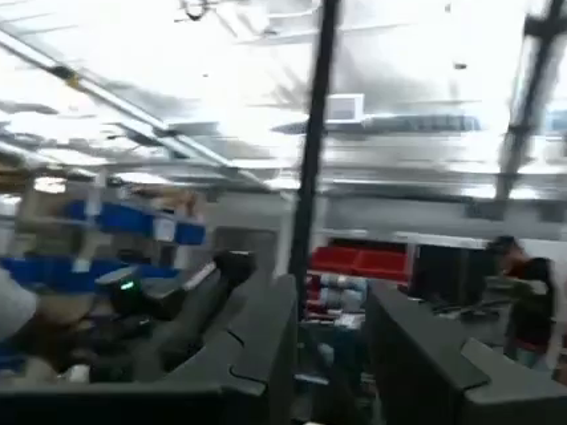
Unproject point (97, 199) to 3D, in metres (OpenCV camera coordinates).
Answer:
(-1.475, -0.098, 3.422)

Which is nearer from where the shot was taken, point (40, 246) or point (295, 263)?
point (295, 263)

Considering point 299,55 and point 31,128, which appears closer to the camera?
point 299,55

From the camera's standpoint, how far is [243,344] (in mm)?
69

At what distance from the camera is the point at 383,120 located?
3692 millimetres

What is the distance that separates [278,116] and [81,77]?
5.421ft

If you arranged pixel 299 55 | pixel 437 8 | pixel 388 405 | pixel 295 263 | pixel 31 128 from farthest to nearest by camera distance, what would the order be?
1. pixel 31 128
2. pixel 299 55
3. pixel 437 8
4. pixel 295 263
5. pixel 388 405

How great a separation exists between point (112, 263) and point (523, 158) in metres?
3.728

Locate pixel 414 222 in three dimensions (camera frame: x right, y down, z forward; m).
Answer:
(1.432, 0.110, 4.637)

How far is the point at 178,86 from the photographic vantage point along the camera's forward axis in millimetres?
3607

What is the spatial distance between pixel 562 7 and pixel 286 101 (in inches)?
80.27

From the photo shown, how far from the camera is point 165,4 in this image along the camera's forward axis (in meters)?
2.754

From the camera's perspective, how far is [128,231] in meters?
3.546

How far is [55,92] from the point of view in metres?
3.769

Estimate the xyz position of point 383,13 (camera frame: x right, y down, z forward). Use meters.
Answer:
(0.610, -1.215, 2.628)

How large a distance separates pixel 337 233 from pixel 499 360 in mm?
4838

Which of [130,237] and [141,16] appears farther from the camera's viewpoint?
[130,237]

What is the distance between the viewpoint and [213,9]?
2748mm

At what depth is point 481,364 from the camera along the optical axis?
0.209 feet

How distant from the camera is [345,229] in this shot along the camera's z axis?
15.918 feet

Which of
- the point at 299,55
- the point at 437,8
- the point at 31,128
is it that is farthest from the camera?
the point at 31,128

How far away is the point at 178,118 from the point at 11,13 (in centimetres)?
153.9

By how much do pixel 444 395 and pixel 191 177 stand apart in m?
5.034
